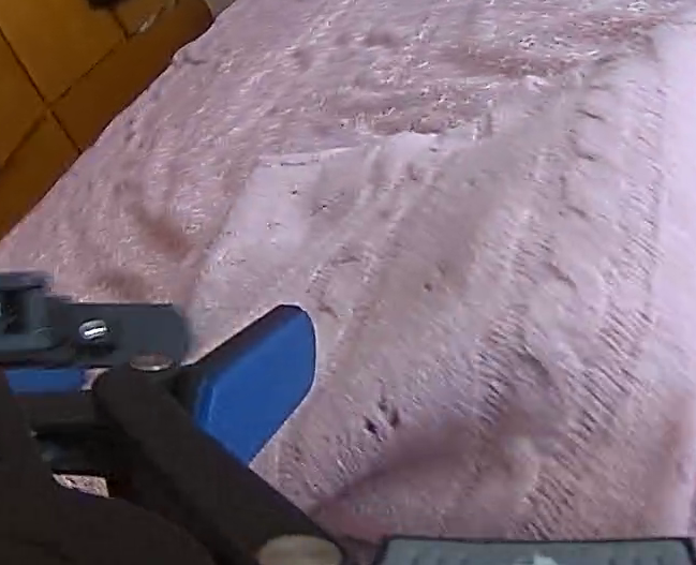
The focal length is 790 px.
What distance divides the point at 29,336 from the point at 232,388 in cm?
12.5

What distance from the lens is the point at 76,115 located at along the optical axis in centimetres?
232.6

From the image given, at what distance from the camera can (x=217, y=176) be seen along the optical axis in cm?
59.9

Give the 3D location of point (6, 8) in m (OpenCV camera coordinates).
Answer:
(-1.040, -0.739, 2.136)

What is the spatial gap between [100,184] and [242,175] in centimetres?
29.0

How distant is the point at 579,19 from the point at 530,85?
0.064 m

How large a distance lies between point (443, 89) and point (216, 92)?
1.332 ft

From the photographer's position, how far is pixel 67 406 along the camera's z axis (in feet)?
0.312

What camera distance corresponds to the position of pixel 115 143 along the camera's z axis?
933 millimetres

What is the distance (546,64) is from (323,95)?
0.752 feet

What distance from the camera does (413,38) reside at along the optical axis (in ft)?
1.986

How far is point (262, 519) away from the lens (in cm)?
7.0

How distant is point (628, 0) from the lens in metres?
0.424

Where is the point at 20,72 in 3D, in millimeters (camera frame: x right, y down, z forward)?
(-974, -554, 2161)

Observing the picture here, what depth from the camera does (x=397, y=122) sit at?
47.9 cm

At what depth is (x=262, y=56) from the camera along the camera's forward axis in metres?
0.858

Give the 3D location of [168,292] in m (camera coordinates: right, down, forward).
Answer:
(-0.101, 0.008, 0.449)
